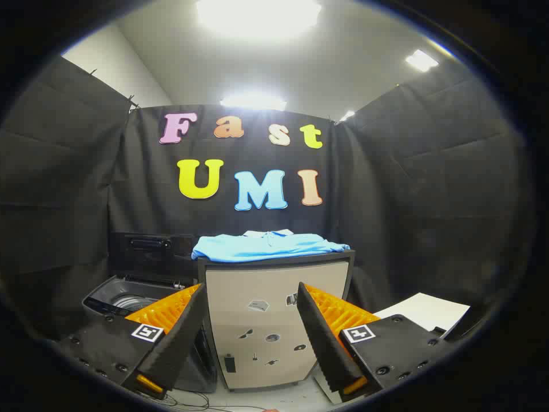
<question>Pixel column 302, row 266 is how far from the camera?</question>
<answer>40.3cm</answer>
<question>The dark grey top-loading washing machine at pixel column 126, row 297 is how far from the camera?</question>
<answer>49.4cm</answer>
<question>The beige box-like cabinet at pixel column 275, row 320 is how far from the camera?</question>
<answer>39.5cm</answer>
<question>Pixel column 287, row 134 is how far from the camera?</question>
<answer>136.7cm</answer>
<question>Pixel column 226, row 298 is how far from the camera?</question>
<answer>36.1cm</answer>
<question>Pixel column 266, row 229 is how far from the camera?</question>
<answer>121.4cm</answer>
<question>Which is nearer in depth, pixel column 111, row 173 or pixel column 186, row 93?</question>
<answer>Pixel column 111, row 173</answer>
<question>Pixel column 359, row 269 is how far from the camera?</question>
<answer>103.5cm</answer>
